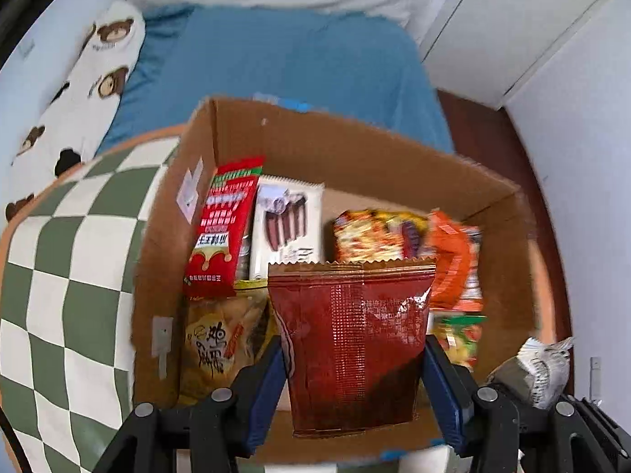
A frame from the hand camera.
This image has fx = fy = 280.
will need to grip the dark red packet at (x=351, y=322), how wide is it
5.5 centimetres
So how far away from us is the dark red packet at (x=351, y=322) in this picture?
10.3 centimetres
